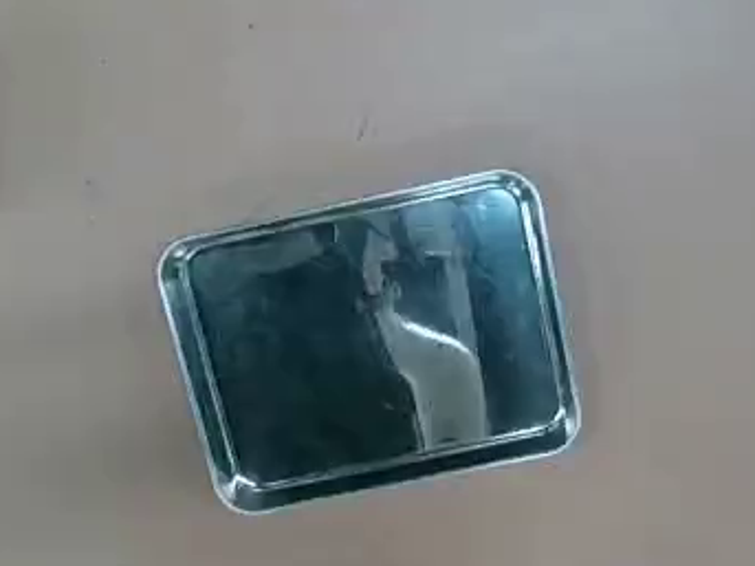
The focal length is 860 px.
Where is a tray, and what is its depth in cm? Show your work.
Pixel: (368, 342)
Edge pixels: (186, 380), (561, 305)
Size in pixels = sqrt((561 - 186)^2 + (380 - 305)^2) = 382 px
True size ≈ 26.9 cm
Distance from the camera = focal length * true size / size in pixels = 860 * 26.9 / 382 = 60.6 cm
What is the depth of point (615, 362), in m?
0.609
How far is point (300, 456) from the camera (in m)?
0.612
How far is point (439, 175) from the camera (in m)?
0.588
